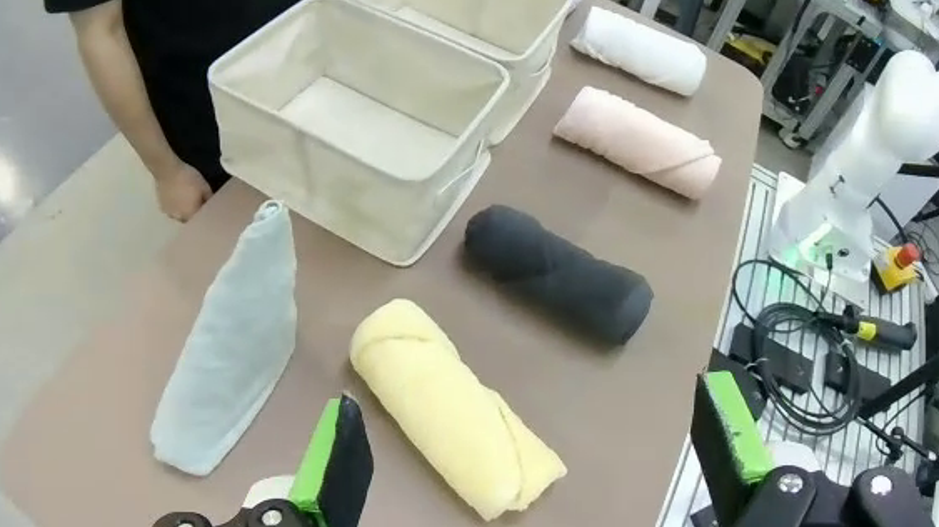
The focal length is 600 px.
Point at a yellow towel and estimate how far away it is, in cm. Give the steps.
Pixel: (459, 421)
Endpoints: (414, 443), (479, 383)
Apparent span = √((479 - 414)² + (443 - 383)²) = 88 px
Physical span ≈ 7.8 cm
Distance = focal length × physical span / apparent span = 600 × 7.8 / 88 = 53.2 cm
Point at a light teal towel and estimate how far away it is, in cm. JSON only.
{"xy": [241, 344], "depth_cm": 45.3}
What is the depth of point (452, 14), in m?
0.912
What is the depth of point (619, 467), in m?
0.560
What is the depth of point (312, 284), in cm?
62.6
